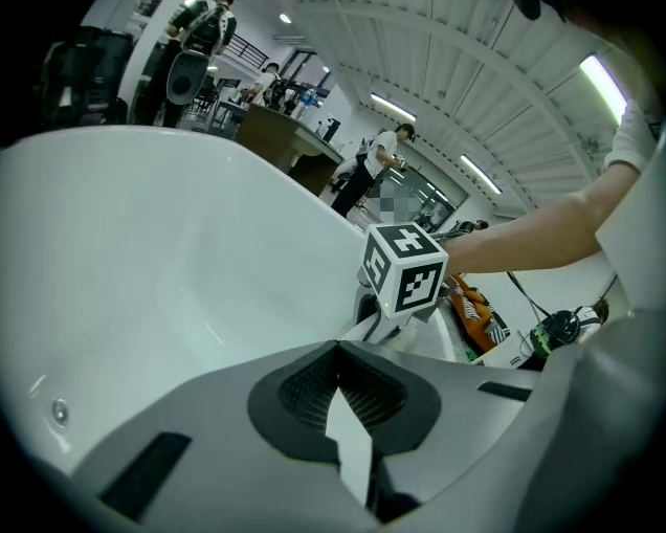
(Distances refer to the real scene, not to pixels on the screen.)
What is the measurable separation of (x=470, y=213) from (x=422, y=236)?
19.329ft

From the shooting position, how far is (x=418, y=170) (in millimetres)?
4311

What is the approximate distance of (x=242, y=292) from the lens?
38.7 centimetres

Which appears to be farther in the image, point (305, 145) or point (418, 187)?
point (418, 187)

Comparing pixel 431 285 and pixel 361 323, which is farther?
pixel 361 323

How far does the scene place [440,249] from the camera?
0.141 meters

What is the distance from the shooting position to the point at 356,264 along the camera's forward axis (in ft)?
1.076

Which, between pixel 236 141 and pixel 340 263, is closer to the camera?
pixel 340 263

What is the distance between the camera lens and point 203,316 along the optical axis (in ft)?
1.313

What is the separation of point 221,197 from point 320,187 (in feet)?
4.374

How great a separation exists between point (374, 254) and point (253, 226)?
0.318 metres

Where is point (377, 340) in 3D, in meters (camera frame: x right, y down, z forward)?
(0.064, 0.108, 0.212)

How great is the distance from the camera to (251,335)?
402mm

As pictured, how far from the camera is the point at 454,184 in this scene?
3.954m

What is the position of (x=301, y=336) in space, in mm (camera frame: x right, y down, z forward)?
(-81, 179, 380)

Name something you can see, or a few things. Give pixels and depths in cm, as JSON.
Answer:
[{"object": "counter", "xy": [276, 139], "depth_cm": 70.9}]

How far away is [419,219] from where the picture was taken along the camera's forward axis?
477.9 centimetres

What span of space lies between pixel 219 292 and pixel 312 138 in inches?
37.80
